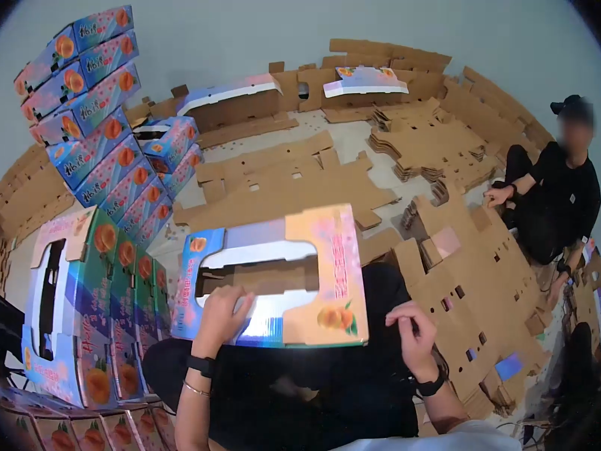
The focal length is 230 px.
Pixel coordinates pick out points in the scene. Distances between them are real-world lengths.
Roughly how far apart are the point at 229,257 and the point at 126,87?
1.783 ft

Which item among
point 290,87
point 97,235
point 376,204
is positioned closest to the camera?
point 97,235

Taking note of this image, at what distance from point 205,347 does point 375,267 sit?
52.3 centimetres

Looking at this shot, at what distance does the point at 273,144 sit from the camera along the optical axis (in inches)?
38.75

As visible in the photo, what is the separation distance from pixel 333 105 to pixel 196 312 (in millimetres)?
1229

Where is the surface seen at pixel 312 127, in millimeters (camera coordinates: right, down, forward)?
(61, -493, 1091)

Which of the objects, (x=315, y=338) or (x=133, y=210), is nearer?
(x=315, y=338)

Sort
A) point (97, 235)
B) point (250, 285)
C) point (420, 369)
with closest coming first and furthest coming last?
1. point (420, 369)
2. point (97, 235)
3. point (250, 285)

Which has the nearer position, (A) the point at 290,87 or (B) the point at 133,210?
(B) the point at 133,210

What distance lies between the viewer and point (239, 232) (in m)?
0.473

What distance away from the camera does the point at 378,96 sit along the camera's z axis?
4.200 ft

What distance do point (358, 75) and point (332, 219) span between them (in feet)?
3.492

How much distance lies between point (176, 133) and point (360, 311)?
86.7cm

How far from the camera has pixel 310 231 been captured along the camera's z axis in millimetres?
421

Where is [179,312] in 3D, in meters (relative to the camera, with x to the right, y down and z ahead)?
(-0.256, 0.187, 0.416)

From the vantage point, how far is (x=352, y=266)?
0.368 m

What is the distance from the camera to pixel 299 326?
0.336 m

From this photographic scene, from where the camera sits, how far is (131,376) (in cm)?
30.1

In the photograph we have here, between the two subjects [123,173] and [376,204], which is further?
[376,204]

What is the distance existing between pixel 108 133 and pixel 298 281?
24.45 inches

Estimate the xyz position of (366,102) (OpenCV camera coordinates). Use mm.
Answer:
(421, -767, 1253)

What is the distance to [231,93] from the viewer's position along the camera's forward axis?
84.9cm

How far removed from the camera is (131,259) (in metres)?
0.463
